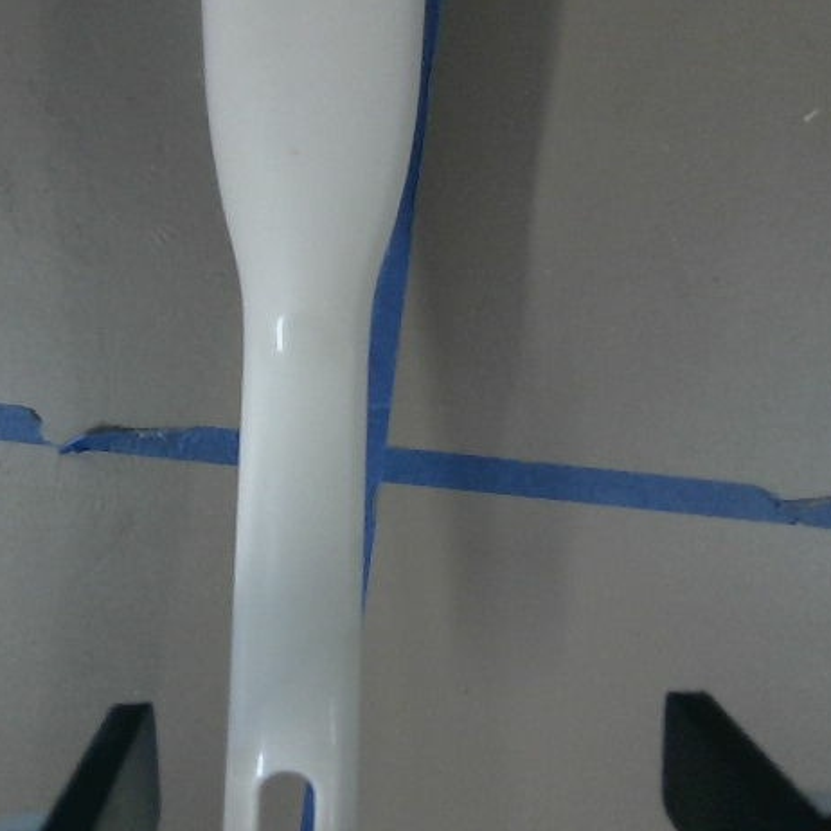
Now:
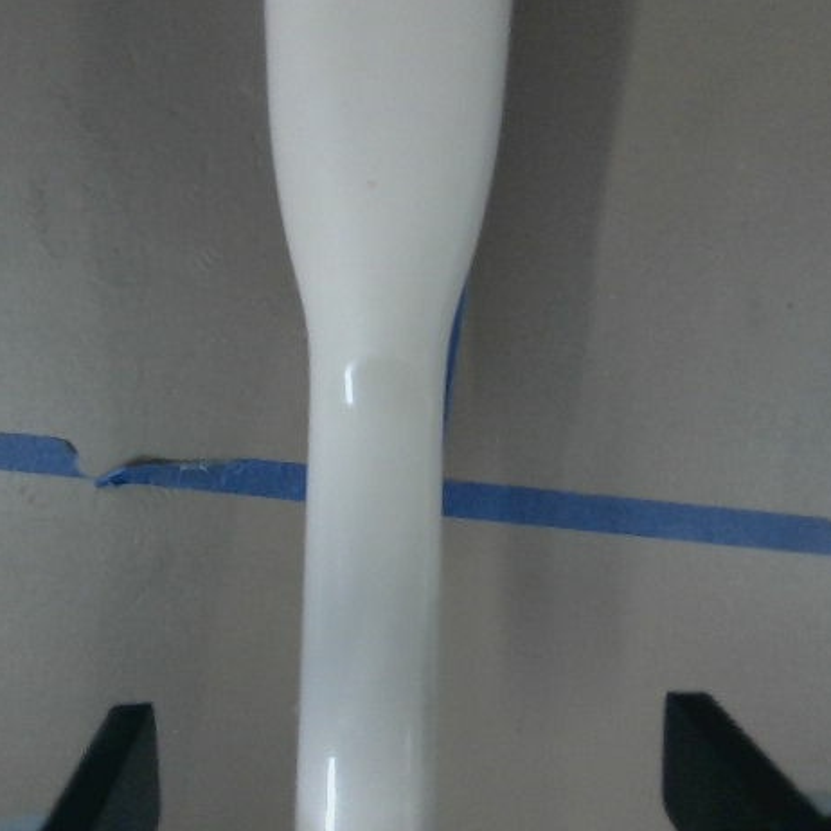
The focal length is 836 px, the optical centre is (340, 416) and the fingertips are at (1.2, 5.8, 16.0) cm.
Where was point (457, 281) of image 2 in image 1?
[381, 248]
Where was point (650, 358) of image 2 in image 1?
[584, 331]
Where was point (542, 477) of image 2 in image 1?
[485, 446]
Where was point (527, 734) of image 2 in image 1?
[476, 696]
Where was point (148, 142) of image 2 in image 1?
[108, 126]
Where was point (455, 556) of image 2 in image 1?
[401, 522]
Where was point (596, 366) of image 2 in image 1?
[533, 338]
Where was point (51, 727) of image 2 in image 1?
[18, 689]
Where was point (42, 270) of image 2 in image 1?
[8, 246]
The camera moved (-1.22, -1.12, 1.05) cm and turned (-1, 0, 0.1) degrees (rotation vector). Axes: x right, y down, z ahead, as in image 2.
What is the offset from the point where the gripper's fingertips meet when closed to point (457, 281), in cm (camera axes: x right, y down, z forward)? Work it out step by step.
In image 1: (381, 248)
Lens distortion: small
With the camera's turn undone = (381, 248) rotated by (1, 0, -0.1) degrees = (381, 233)
Parallax in x = 381 − 457 = -76 px
Pixels from centre = 381 − 340 = 41 px
Depth = (focal length × move right − pixels from centre × move ahead) ÷ parallax = (836 × (-1.22) − 41 × 1.05) ÷ (-76) = (-1019.92 − 43.05) ÷ (-76) = -1062.97 ÷ (-76) = 14.0 cm
Right of the camera = (x − centre x) × depth ÷ focal length = (457 − 340) × 14.0 ÷ 836 = 2.0 cm
Down from the camera = (y − centre y) × depth ÷ focal length = (281 − 416) × 14.0 ÷ 836 = -2.3 cm
Offset = (right, down, depth) − fingertips = (2.0, -2.3, 14.0) − (1.2, 5.8, 16.0) = (0.8, -8.1, -2.0) cm
Is that point where the fingertips would close? no
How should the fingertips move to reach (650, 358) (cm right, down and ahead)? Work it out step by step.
In image 1: (584, 331)
Lens distortion: small
With the camera's turn undone = (584, 331) rotated by (1, 0, -0.1) degrees = (584, 316)
Parallax in x = 584 − 650 = -66 px
Pixels from centre = 584 − 340 = 244 px
Depth = (focal length × move right − pixels from centre × move ahead) ÷ parallax = (836 × (-1.22) − 244 × 1.05) ÷ (-66) = (-1019.92 − 256.2) ÷ (-66) = -1276.12 ÷ (-66) = 19.3 cm
Right of the camera = (x − centre x) × depth ÷ focal length = (650 − 340) × 19.3 ÷ 836 = 7.2 cm
Down from the camera = (y − centre y) × depth ÷ focal length = (358 − 416) × 19.3 ÷ 836 = -1.3 cm
Offset = (right, down, depth) − fingertips = (7.2, -1.3, 19.3) − (1.2, 5.8, 16.0) = (6.0, -7.1, 3.3) cm
Is that point where the fingertips would close? no
